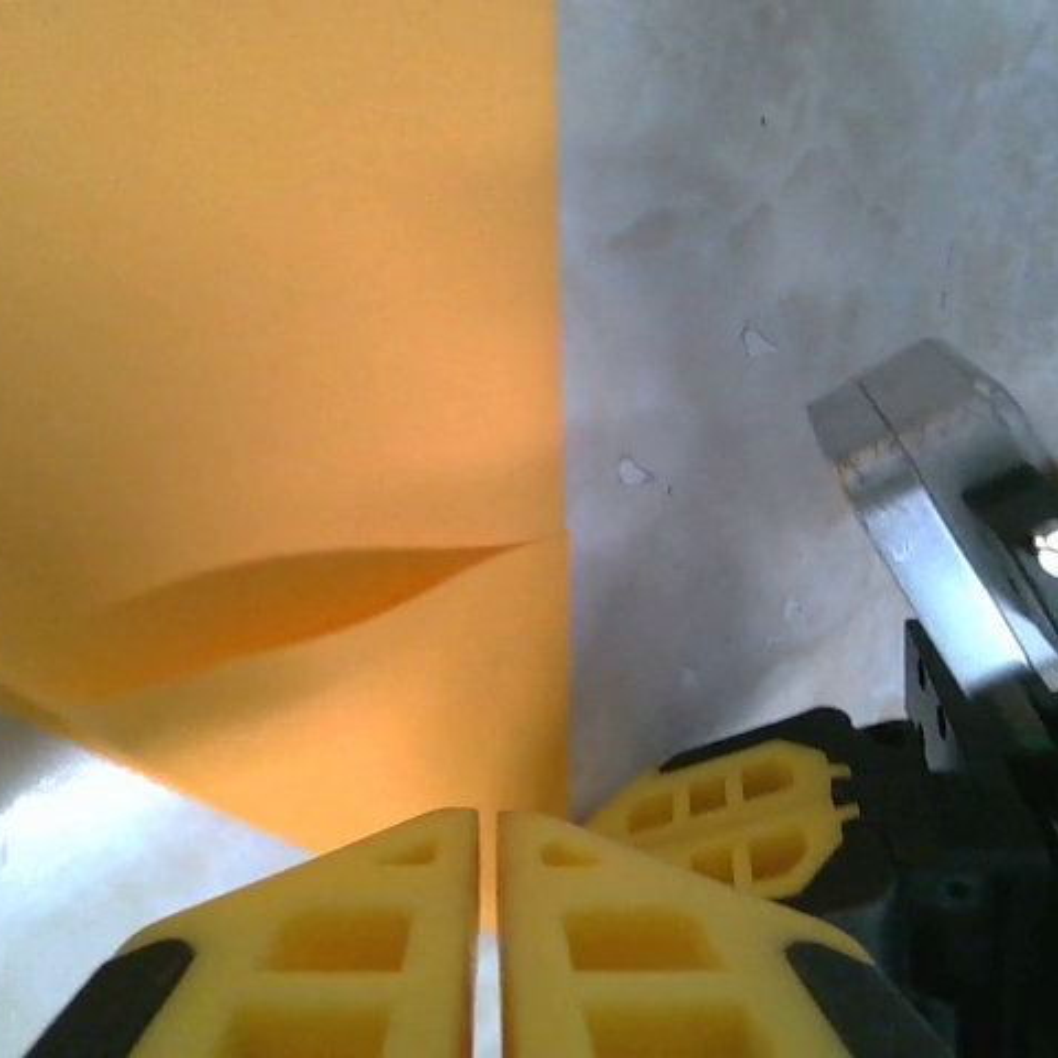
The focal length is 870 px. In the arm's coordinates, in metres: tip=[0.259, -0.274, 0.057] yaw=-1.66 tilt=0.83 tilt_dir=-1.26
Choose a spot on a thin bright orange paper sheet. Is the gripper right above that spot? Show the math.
Thin bright orange paper sheet: pixel (214, 258)
Going straight down, the gripper lands at: (273, 739)
Offset right in the image: about -0.006 m
Offset up in the image: about 0.066 m
Image right, in the arm's axes = (cos(yaw), sin(yaw)) = (cos(-1.66), sin(-1.66)) = (-0.089, -0.996)
Image up, in the arm's axes = (-sin(yaw), cos(yaw)) = (0.996, -0.089)
Move = offset right * image right + offset up * image up = -0.006 * (-0.089, -0.996) + 0.066 * (0.996, -0.089) = (0.066, 0.000) m
Target = tip + move = (0.259, -0.274) + (0.066, 0.000) = (0.325, -0.274) m
Length of the move = sqrt(0.066^2 + 0.000^2) = 0.066 m
Lined up (within 0.02 m)? 0.066 >= 0.02, so no
